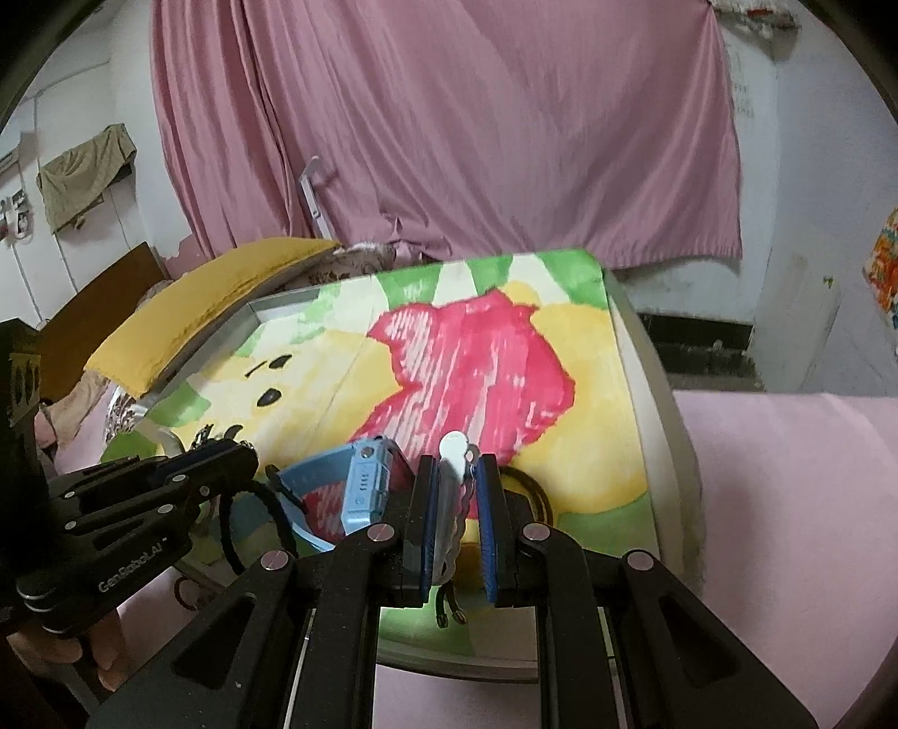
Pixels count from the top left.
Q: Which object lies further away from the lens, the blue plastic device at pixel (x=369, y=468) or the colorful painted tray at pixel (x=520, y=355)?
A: the colorful painted tray
